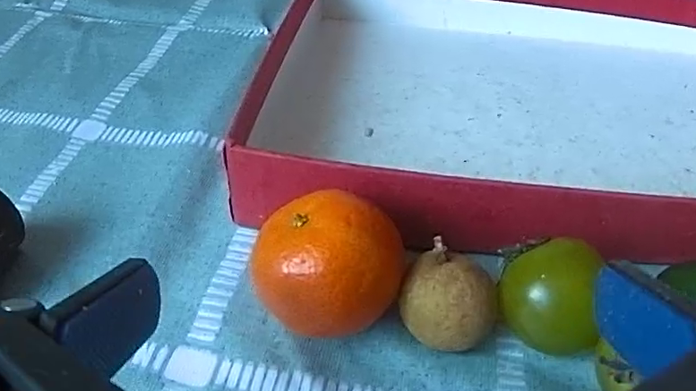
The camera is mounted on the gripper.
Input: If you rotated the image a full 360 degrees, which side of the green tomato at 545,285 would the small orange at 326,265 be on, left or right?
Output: Left
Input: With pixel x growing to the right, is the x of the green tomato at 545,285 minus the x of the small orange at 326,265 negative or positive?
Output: Positive
